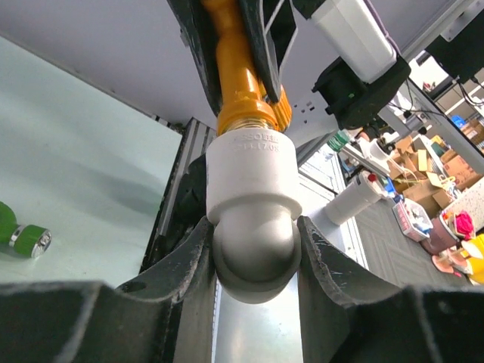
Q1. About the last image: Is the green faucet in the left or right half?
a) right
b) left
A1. b)

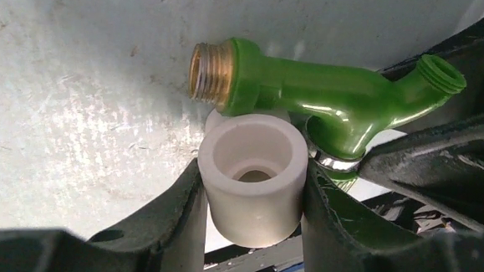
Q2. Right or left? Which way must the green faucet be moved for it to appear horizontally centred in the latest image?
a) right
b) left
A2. b)

